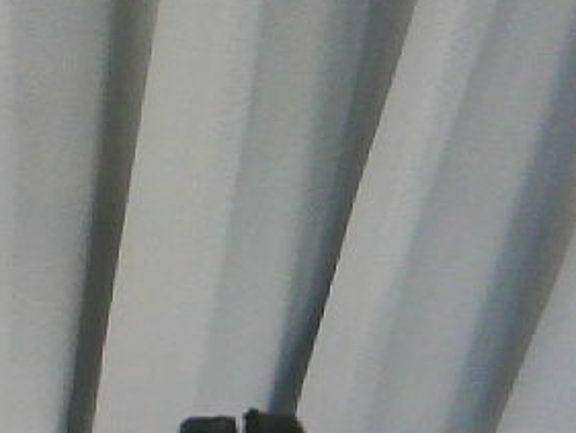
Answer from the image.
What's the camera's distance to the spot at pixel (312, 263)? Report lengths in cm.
The scene depth at the spot at pixel (312, 263) is 58.9cm.
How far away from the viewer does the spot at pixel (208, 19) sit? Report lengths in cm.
Seen from the camera, the spot at pixel (208, 19) lies at a depth of 49.7cm.
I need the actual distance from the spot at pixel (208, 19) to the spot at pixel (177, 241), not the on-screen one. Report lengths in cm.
The spot at pixel (208, 19) and the spot at pixel (177, 241) are 12.6cm apart.
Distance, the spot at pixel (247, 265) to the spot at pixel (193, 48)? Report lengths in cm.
The spot at pixel (193, 48) lies at a distance from the spot at pixel (247, 265) of about 12.7cm.
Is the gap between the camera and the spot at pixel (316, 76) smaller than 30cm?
No.
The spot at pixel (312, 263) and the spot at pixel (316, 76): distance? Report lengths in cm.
The spot at pixel (316, 76) lies at a distance from the spot at pixel (312, 263) of about 11.7cm.
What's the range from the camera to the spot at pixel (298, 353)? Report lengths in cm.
The scene depth at the spot at pixel (298, 353) is 62.0cm.
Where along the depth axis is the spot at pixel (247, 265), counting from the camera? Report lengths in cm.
The spot at pixel (247, 265) sits 56.3cm from the camera.
